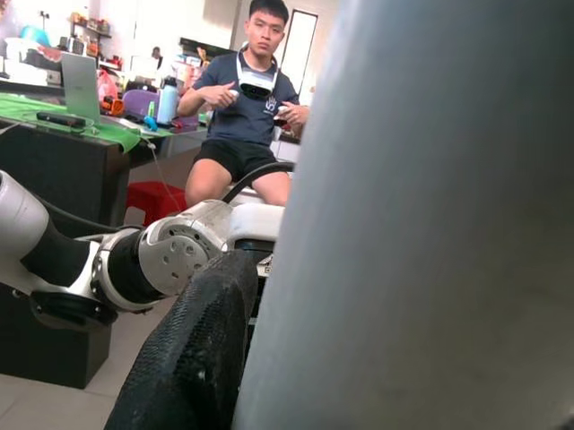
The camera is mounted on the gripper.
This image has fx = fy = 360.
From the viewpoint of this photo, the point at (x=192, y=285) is 7.5 cm away.
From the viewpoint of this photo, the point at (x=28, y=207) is 25.8 cm away.
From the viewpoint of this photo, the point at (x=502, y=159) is 3.9 cm away.
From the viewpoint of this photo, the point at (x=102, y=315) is 29.7 cm away.
